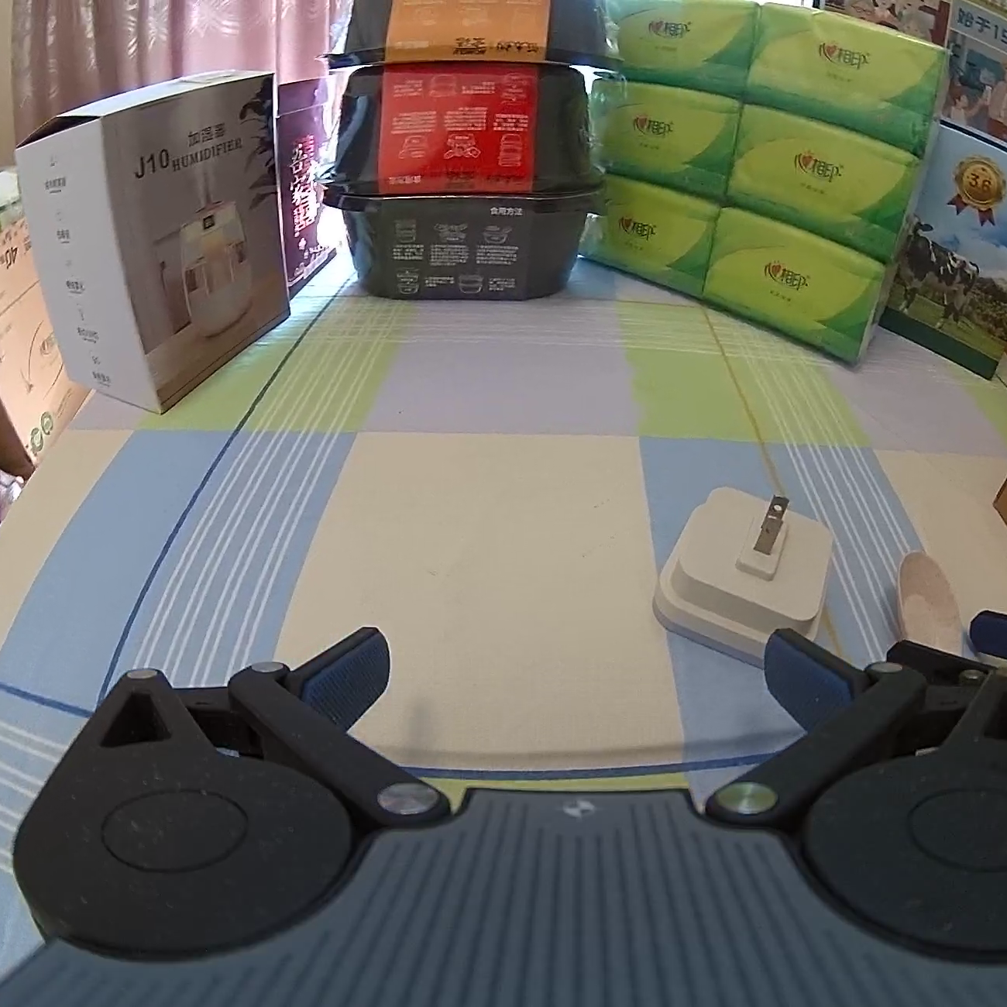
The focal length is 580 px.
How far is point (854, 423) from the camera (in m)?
0.338
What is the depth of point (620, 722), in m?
0.185
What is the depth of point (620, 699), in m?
0.191
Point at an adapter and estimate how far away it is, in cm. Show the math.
Position in the image: (747, 575)
Endpoints: (719, 649), (780, 496)
Apparent size = sqrt((780 - 719)**2 + (649 - 496)**2) = 165 px
True size ~ 6.1 cm
Depth = focal length * true size / apparent size = 580 * 6.1 / 165 = 21.4 cm
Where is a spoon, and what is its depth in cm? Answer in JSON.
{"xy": [926, 599], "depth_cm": 21.8}
